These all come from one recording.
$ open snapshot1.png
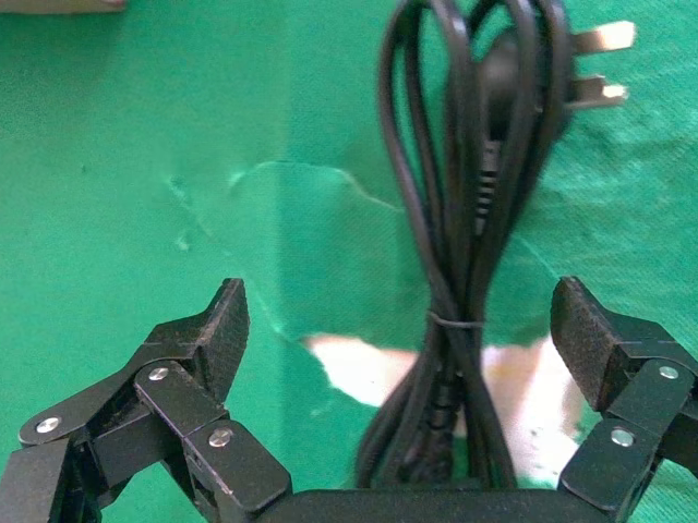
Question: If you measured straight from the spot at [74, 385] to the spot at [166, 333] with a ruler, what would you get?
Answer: 8.3 inches

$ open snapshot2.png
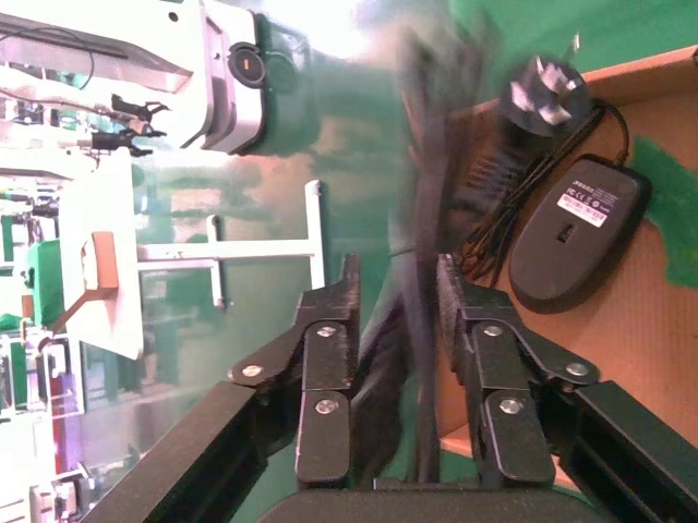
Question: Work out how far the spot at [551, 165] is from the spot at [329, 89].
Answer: 11.5 inches

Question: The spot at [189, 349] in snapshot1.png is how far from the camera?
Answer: 4.6 inches

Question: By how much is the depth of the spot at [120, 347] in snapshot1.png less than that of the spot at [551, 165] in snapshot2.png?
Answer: 2.1 inches

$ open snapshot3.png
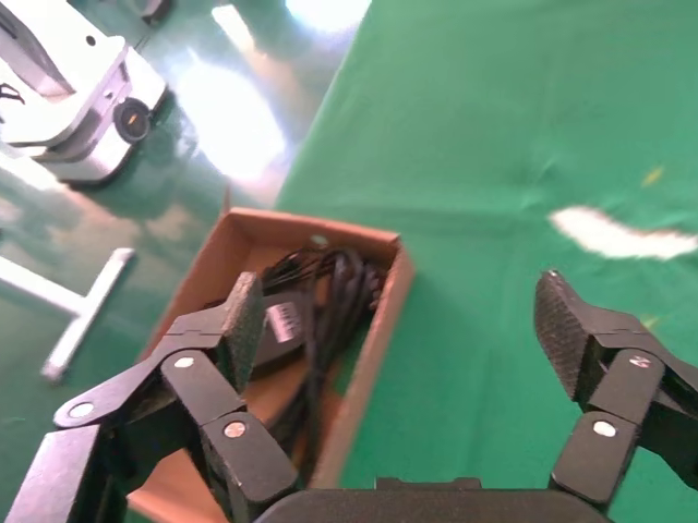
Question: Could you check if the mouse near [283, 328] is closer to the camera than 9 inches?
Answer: No

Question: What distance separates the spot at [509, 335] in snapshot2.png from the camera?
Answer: 4.5 inches

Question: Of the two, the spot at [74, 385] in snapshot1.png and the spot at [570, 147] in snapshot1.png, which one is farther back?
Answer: The spot at [74, 385] in snapshot1.png

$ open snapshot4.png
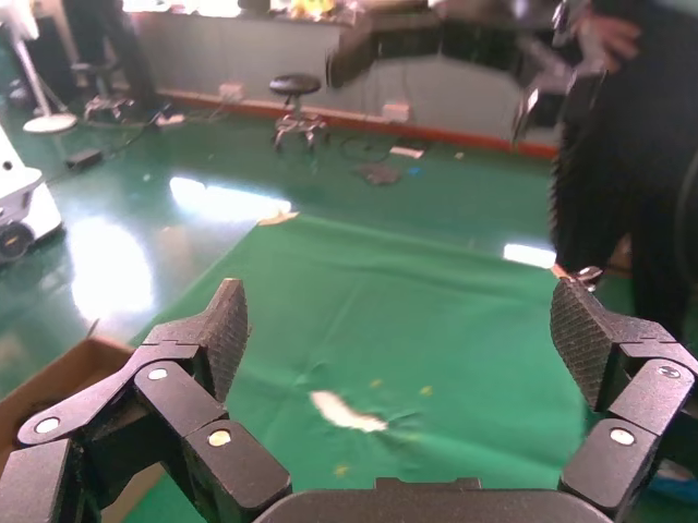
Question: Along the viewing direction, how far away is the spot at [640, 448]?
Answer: 3.1 inches

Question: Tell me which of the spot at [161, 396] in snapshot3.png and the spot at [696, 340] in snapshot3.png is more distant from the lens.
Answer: The spot at [696, 340] in snapshot3.png

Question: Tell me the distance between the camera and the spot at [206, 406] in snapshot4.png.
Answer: 3.7 inches

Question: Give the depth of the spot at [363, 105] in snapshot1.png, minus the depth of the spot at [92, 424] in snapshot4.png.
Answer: 4.7 inches

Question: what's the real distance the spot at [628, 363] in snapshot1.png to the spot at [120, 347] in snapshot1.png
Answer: 10.3 inches

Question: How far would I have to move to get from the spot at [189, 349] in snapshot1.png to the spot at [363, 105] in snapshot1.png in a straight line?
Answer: 5.5 inches

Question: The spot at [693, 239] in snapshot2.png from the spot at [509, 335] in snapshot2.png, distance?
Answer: 9.2 inches

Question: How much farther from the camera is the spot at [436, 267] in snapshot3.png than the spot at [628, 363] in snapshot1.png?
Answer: 11.8 inches

